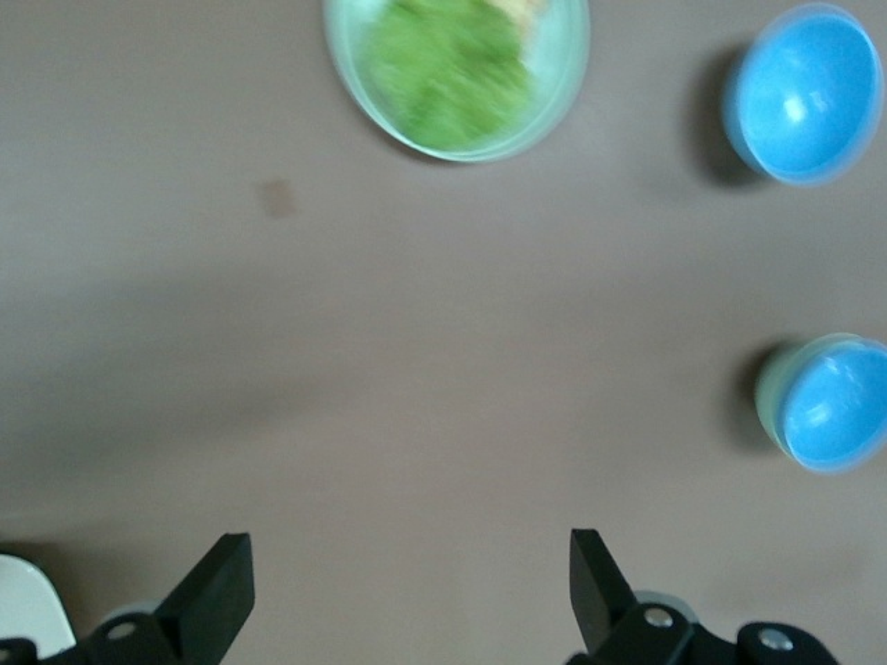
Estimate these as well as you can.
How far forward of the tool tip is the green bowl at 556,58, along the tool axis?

0.303 metres

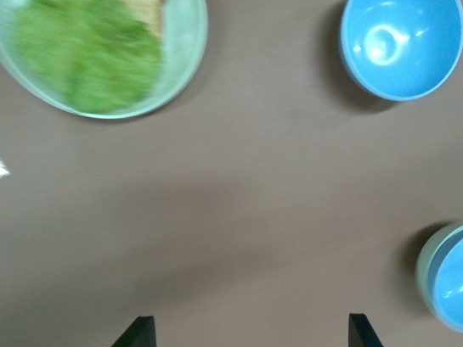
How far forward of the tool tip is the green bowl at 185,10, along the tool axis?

0.194 metres

